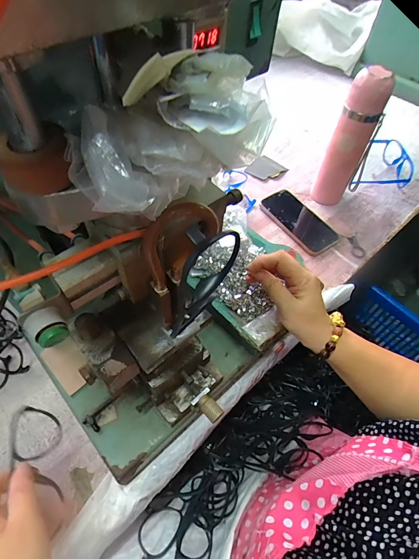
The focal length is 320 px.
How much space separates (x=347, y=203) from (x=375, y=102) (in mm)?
216

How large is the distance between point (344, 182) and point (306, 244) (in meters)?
0.15

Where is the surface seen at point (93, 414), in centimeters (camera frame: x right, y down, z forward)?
(-13.6, 15.8, 37.7)

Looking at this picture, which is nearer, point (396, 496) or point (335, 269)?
point (396, 496)

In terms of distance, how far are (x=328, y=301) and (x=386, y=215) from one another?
26.9 centimetres

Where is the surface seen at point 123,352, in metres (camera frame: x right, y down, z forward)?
(-0.074, 0.063, 0.276)

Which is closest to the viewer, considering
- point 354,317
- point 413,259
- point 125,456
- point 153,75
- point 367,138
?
point 153,75

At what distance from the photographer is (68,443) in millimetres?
396

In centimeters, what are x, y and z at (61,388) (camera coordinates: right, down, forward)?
(-18.2, 13.4, 39.6)

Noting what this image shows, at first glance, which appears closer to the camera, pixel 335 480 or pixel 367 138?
pixel 335 480

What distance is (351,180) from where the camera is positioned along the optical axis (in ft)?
2.09

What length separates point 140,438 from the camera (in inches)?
14.41

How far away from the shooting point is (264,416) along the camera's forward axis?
0.55 meters

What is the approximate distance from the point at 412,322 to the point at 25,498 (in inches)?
39.05

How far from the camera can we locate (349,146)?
559mm

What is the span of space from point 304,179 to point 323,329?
17.62 inches

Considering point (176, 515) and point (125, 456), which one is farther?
point (176, 515)

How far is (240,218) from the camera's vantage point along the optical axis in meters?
0.51

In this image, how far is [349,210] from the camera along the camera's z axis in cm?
66.9

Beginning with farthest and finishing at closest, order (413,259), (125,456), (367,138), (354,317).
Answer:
(413,259)
(354,317)
(367,138)
(125,456)

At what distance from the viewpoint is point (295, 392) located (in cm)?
62.3

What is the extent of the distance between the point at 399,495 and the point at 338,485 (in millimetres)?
44

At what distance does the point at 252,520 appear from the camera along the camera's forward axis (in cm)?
39.5
